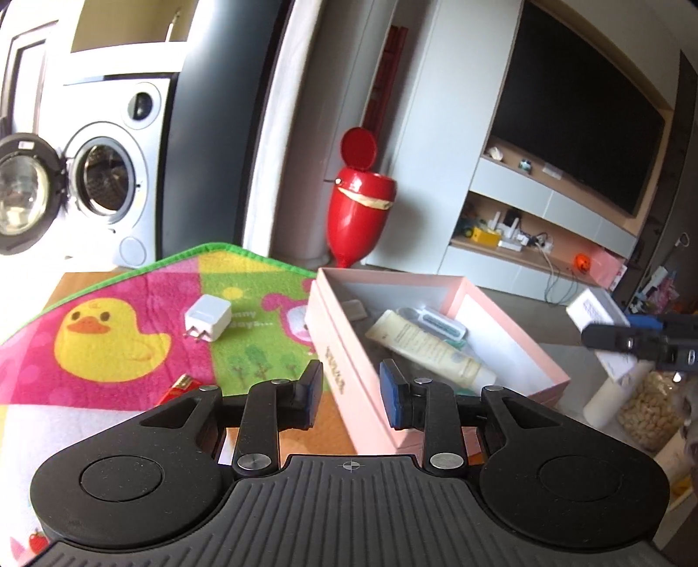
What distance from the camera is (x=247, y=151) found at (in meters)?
1.053

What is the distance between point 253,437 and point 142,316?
289 mm

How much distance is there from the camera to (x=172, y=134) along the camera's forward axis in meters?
0.969

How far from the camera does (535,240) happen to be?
2.164 metres

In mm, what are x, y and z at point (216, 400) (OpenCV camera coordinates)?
(-38, 32, 82)

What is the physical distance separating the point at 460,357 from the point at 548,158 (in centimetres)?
194.8

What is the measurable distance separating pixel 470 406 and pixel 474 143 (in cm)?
173.7

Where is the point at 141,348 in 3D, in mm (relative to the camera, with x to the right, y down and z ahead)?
(-190, 56, 251)

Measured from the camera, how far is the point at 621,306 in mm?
2314

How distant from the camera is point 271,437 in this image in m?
0.068

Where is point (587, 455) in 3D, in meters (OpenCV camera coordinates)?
(0.052, 0.037, 0.050)

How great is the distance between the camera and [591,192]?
1.836m

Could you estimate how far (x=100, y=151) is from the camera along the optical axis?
99.4cm

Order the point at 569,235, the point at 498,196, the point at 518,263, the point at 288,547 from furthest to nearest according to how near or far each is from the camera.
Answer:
the point at 569,235
the point at 518,263
the point at 498,196
the point at 288,547

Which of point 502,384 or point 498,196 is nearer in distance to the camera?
point 502,384

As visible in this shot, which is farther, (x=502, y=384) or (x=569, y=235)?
(x=569, y=235)

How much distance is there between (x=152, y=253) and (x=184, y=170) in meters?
0.383

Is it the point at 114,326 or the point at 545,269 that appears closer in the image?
the point at 114,326

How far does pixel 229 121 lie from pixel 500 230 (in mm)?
1842

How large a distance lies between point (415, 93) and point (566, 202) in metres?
1.207

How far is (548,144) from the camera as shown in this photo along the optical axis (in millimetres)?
1584

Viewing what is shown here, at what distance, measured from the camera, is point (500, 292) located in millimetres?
1986

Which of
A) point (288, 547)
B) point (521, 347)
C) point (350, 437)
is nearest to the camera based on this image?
point (288, 547)
